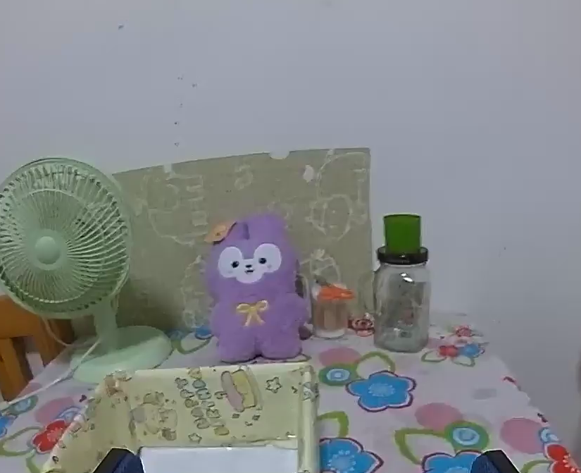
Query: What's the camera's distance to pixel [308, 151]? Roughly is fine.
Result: I'd say 68 cm.
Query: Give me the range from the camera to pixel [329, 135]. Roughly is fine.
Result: About 68 cm from the camera.
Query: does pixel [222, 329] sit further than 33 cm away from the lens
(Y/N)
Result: Y
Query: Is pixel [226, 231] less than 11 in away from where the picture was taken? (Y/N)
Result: N
